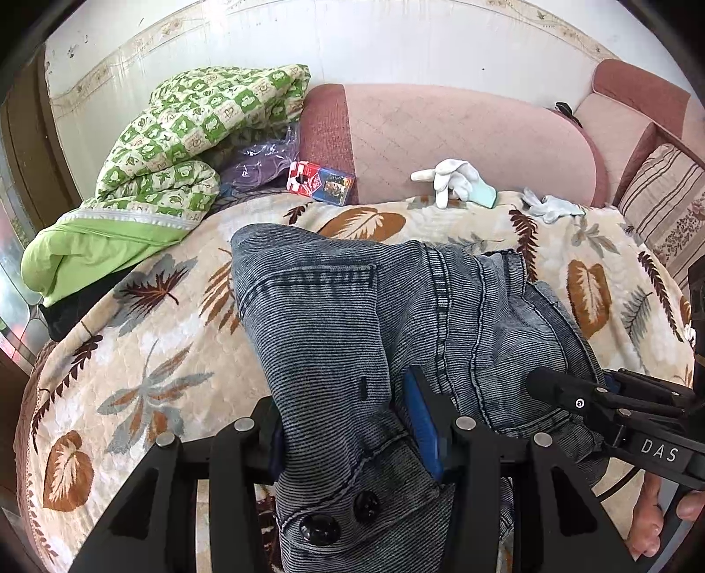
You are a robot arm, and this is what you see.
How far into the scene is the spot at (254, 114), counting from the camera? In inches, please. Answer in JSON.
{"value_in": 14.7}

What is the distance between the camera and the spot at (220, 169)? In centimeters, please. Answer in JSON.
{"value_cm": 44.0}

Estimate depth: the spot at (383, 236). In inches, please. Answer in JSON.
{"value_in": 15.1}

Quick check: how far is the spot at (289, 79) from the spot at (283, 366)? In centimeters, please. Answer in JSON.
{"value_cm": 53.2}

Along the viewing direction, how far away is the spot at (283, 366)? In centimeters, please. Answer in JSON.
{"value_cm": 9.8}

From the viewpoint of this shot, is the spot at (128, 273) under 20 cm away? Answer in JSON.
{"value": false}

